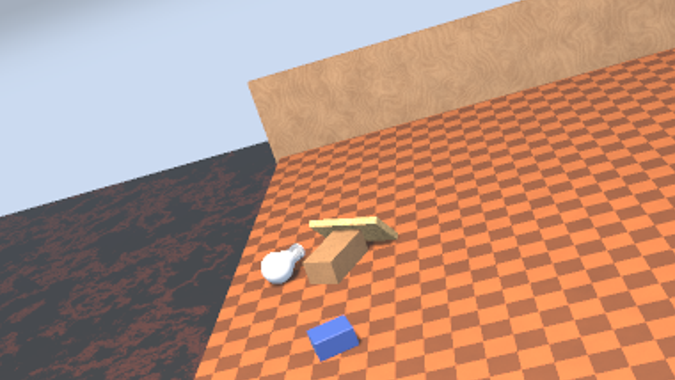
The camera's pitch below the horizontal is 20°.
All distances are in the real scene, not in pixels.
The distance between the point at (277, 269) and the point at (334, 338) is 26 centimeters.
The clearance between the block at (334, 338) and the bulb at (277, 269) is 22 centimeters.
